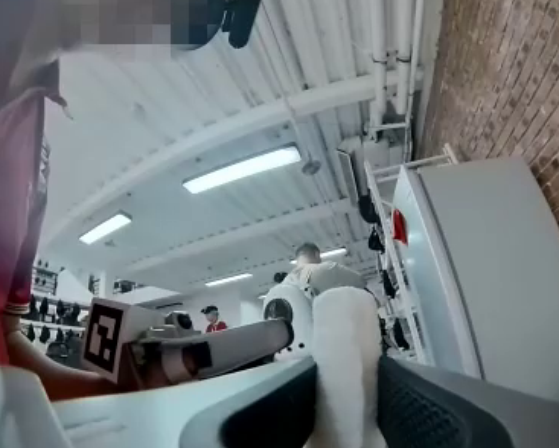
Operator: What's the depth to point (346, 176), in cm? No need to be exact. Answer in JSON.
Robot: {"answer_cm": 253}
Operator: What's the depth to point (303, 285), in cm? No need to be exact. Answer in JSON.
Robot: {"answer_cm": 130}
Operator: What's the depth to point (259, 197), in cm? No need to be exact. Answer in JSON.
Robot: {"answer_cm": 332}
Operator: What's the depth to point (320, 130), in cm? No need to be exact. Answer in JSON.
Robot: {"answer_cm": 230}
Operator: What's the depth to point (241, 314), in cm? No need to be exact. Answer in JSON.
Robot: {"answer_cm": 468}
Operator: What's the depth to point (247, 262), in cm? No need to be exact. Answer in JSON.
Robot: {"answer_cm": 471}
